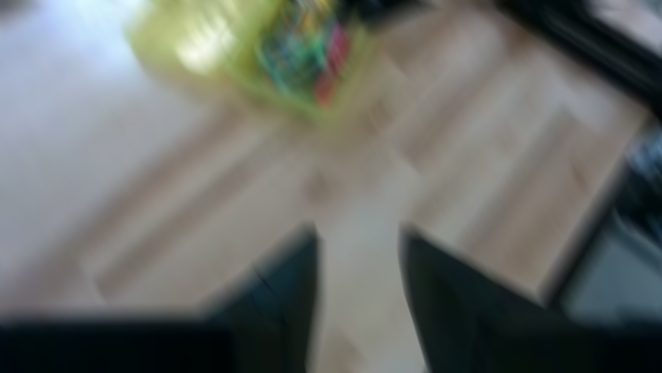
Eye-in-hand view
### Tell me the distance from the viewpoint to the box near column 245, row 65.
432mm.

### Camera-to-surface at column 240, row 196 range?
377mm.

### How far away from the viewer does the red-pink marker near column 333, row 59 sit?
436mm.

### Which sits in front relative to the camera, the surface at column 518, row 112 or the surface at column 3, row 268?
The surface at column 3, row 268.

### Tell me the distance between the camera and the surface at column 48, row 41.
436mm.

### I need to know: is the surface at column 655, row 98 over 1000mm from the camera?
No.

